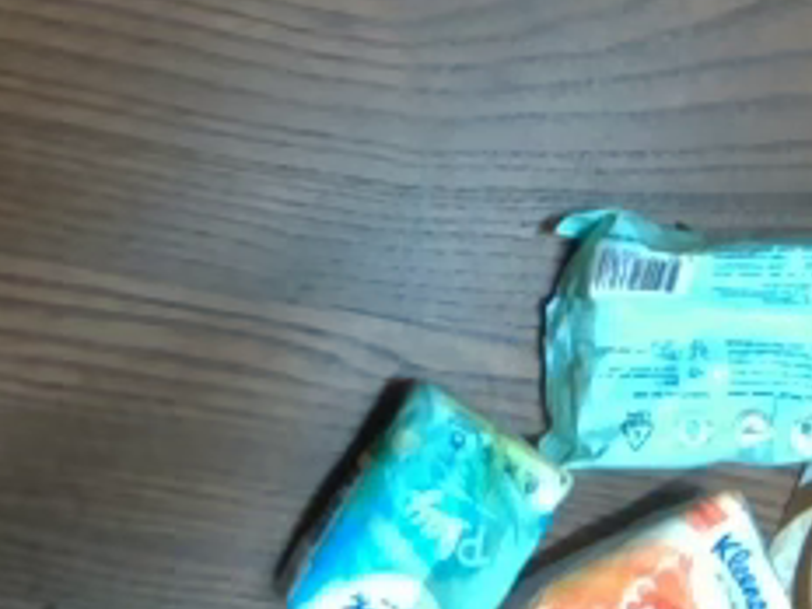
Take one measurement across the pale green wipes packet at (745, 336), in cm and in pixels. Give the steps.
Physical span ≈ 6.4 cm
Opposite edges: (740, 460), (750, 243)
Span in the image = √((750 − 740)² + (460 − 243)²) = 217 px
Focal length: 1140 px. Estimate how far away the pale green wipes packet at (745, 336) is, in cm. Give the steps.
Depth = focal length × physical span / span in the image = 1140 × 6.4 / 217 = 33.6 cm
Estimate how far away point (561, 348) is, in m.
0.338
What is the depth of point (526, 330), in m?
0.347
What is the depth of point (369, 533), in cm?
31.0
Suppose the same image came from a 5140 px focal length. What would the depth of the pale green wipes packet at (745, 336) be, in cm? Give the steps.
Depth = focal length × physical span / span in the image = 5140 × 6.4 / 217 = 151.6 cm
